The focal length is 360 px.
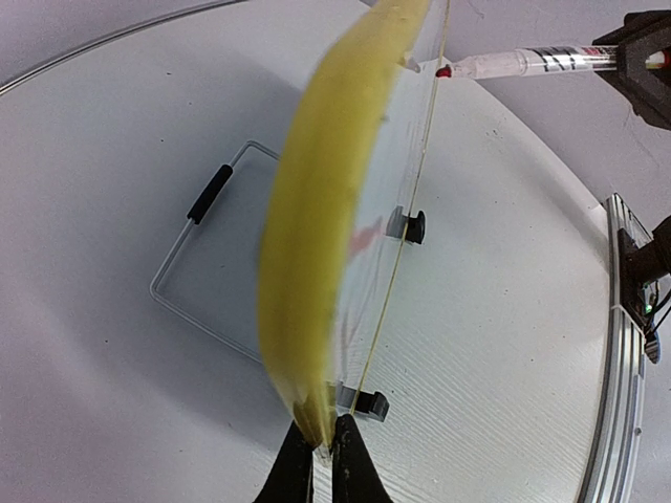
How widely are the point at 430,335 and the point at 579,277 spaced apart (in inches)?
11.45

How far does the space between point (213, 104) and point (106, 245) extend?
0.172 meters

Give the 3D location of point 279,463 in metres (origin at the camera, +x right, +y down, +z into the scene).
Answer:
(-0.010, 0.048, 0.068)

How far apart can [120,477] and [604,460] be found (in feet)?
1.464

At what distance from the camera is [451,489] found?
0.688 ft

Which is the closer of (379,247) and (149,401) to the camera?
(149,401)

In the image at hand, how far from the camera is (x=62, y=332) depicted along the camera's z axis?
17.6 cm

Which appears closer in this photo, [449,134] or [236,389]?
[236,389]

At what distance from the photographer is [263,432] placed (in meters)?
0.194

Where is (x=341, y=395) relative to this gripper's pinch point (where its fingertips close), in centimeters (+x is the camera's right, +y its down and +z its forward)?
(0.9, 4.6, 12.4)

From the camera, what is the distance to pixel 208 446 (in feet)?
0.584

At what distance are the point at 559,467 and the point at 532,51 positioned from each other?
0.355m

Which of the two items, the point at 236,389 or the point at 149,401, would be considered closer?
the point at 149,401

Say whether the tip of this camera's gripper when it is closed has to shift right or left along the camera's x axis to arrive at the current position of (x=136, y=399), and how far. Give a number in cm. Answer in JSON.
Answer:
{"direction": "left", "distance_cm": 11.2}

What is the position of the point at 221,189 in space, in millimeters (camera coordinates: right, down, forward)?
(-81, -43, 268)

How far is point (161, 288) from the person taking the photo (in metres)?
0.215

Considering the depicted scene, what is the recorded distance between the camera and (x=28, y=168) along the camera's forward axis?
0.213 meters

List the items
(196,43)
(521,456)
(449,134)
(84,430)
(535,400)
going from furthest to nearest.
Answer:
(449,134), (196,43), (535,400), (521,456), (84,430)

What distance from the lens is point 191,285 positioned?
0.223 meters

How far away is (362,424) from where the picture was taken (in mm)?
217

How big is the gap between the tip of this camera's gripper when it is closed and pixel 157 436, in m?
0.137

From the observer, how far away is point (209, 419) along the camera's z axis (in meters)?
0.186

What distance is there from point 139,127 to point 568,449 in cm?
50.8

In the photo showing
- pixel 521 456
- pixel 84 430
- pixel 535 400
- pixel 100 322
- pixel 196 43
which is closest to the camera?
pixel 84 430

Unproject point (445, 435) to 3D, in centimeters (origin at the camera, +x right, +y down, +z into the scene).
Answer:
(8.9, 14.2, 23.1)

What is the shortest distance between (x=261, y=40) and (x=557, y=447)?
1.862 feet

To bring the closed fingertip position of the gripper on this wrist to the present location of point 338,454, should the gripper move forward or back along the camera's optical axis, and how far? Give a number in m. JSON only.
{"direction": "back", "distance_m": 0.021}
